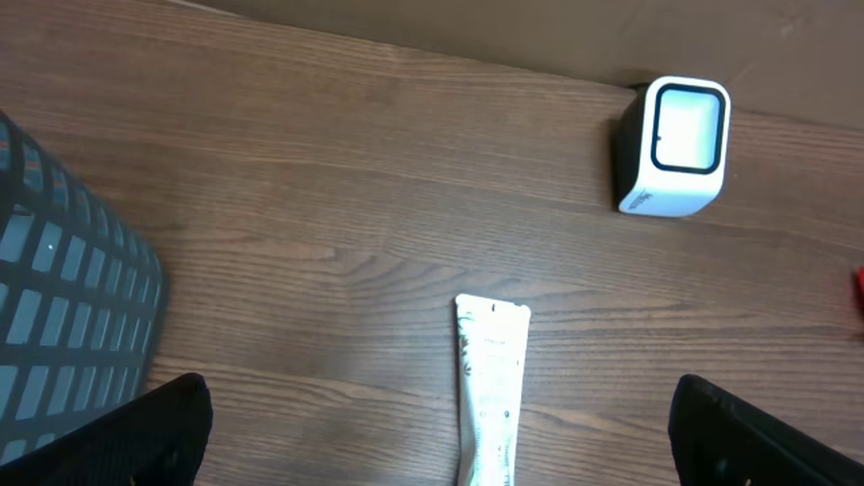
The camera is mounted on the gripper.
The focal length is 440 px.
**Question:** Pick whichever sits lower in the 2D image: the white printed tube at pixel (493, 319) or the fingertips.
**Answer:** the fingertips

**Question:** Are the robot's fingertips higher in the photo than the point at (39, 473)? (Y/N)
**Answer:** Y

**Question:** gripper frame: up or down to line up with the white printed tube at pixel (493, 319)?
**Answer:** down

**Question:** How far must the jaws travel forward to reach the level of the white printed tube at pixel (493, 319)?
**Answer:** about 27.5 centimetres

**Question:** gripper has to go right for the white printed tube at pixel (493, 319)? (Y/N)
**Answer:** Y

